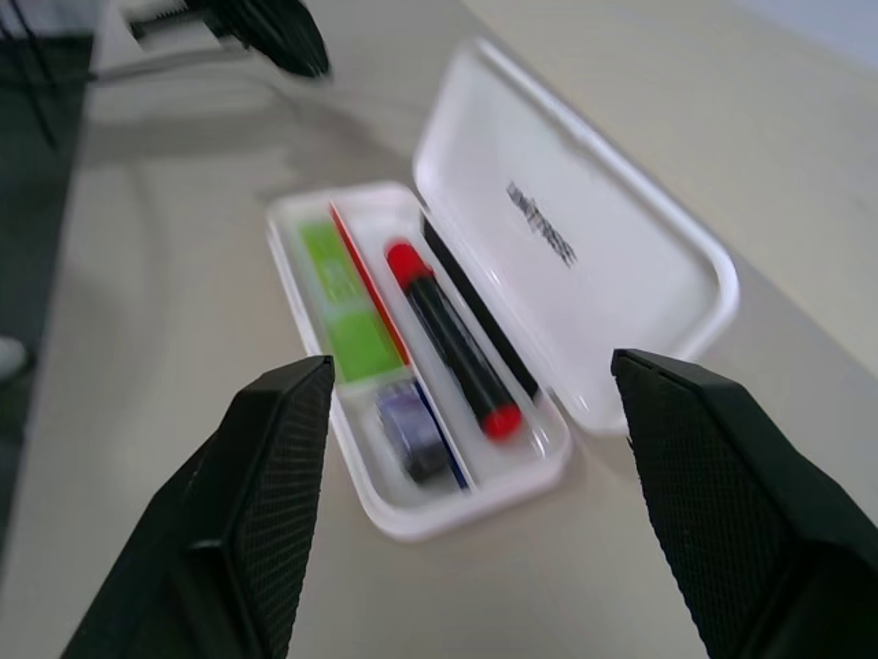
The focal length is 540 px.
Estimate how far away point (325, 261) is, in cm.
29.4
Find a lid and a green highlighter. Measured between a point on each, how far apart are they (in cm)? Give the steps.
Lid: at (583, 260), depth ≈ 24.6 cm
Green highlighter: at (364, 350), depth ≈ 25.9 cm
Gap across the image ≈ 11.0 cm
Depth gap = 25.9 - 24.6 = 1.3 cm
Distance = √(gap across the image² + depth gap²) = √(11.0² + 1.3²) = 11.1 cm
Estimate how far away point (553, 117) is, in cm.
24.6
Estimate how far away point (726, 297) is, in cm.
18.5
